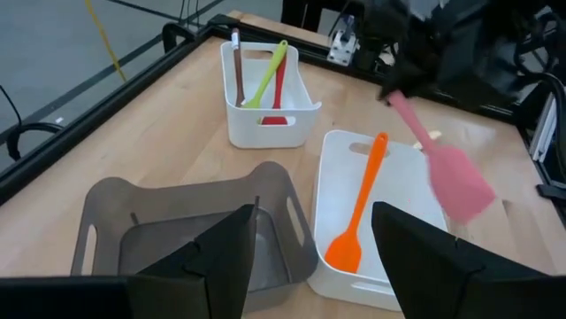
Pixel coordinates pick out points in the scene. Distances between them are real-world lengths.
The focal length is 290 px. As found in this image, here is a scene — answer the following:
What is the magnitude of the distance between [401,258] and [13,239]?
1.274 feet

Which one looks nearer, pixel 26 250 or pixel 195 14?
pixel 26 250

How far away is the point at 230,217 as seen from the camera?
9.2cm

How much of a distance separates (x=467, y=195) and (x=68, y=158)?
1.485 ft

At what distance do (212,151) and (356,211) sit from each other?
0.23 metres

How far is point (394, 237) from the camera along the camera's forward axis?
0.09m

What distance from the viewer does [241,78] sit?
1.563 feet

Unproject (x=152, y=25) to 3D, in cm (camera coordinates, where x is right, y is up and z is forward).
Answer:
(-118.3, 122.2, 253.0)

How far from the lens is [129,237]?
31.9 cm

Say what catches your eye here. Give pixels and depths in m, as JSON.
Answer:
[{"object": "orange spatula", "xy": [358, 208], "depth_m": 0.344}, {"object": "pink spatula", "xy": [442, 159], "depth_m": 0.209}]

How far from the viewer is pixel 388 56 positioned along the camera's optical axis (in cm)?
66.5

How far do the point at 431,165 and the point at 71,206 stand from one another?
0.38m

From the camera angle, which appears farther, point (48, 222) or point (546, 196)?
point (546, 196)

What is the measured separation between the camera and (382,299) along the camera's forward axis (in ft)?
0.92

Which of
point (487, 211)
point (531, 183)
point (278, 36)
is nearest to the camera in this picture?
point (487, 211)

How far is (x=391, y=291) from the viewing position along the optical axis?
261 millimetres

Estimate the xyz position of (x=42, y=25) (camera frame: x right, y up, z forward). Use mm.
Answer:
(-1860, 1048, 2168)

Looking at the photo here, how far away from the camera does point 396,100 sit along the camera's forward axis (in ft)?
0.99
